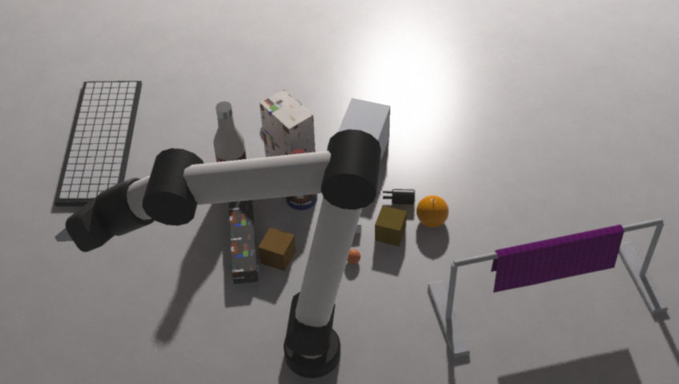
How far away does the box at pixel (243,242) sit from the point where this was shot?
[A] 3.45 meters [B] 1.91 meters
B
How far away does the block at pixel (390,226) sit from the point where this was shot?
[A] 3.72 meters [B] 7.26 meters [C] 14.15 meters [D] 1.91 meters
D
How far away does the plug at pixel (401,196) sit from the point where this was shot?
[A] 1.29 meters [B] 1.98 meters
B
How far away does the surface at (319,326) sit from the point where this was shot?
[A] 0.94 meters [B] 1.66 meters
B
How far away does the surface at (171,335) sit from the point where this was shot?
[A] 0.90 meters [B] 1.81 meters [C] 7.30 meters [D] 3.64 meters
B
